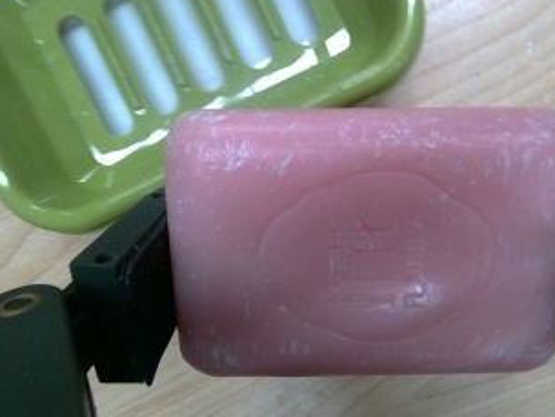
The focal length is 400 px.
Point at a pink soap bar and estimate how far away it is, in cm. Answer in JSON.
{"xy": [372, 223], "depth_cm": 7.0}
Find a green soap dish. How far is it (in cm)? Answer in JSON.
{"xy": [77, 61], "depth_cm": 13.0}
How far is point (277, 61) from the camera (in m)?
0.130
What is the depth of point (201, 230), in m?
0.071
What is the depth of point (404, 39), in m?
0.103
